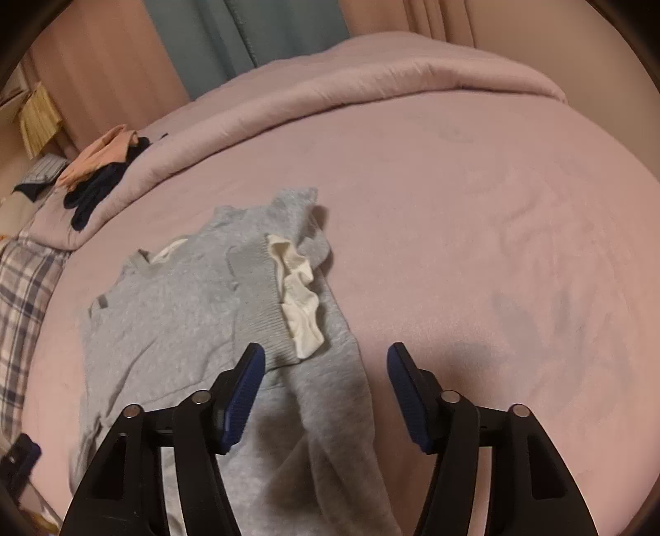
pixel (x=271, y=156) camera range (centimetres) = 35.6
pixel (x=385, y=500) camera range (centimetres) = 8.9
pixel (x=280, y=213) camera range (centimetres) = 20.9
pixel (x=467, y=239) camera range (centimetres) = 18.0
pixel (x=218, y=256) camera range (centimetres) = 23.0
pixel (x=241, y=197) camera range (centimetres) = 30.9
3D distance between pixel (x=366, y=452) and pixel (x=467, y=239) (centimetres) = 16.7
